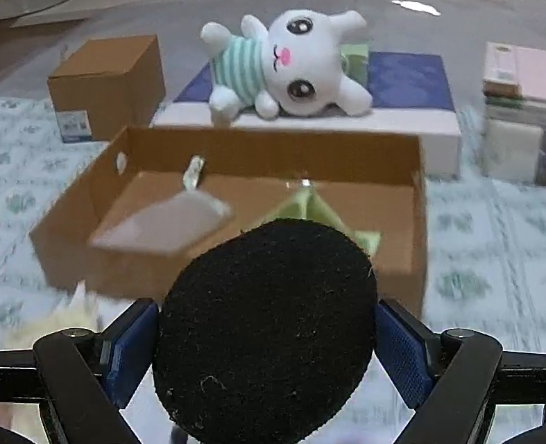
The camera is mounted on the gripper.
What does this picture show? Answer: A gripper holds a fuzzy black rounded object in front of an open cardboard box, with a white plush toy behind it.
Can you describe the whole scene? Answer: A gripper with black and blue fingers is holding a fuzzy black object above a surface with a pale blue patterned cover. Behind it is an open brown box with a few light-coloured items inside. Further back are a small closed brown box, a white plush toy with a striped green and white body lying on a blue and white object, and some stacked items on the right.
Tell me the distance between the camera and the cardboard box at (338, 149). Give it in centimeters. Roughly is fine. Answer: 55
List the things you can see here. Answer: Gripper fingers, fuzzy black object, open brown box with light-coloured items, small closed box, white plush toy, blue and white object, stacked items, pale patterned cover
